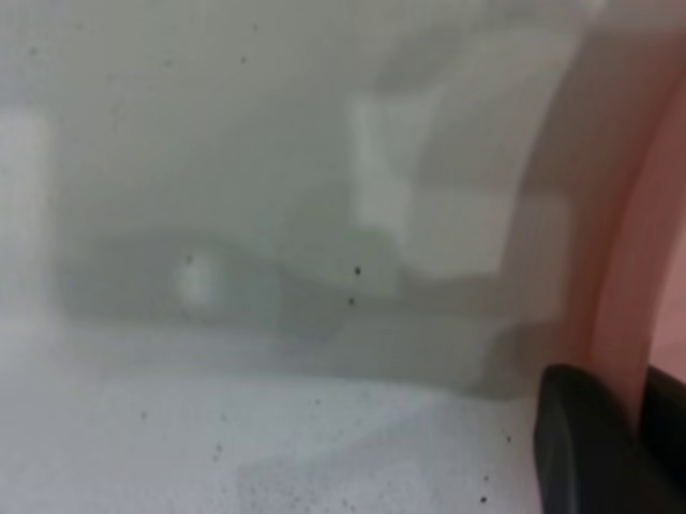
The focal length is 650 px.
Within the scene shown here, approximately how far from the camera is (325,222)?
0.118m

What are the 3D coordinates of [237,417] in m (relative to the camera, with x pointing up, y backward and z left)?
(-0.028, -0.121, 0.021)

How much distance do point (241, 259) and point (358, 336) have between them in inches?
1.05

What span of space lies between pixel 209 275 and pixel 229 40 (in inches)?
1.55

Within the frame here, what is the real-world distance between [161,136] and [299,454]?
64 millimetres

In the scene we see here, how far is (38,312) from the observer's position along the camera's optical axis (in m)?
0.107

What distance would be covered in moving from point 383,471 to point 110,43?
92 millimetres

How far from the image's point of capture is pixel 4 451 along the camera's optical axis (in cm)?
10.9

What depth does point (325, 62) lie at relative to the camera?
0.367ft

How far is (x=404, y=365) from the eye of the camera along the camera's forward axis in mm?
127

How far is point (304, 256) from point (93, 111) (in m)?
0.042

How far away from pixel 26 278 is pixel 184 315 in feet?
0.083

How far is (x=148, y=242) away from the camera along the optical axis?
11.0cm

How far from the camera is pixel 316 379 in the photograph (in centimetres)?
12.4

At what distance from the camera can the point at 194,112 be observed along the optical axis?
0.108 metres

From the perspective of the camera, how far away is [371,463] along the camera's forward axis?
5.13 inches

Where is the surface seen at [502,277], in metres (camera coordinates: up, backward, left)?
(-0.002, -0.125, -0.029)

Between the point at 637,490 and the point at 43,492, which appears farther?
the point at 43,492

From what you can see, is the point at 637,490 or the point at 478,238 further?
the point at 478,238

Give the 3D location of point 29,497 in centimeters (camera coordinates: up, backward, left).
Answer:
(-3.9, -11.2, 5.4)

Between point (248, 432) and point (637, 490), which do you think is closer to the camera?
point (637, 490)
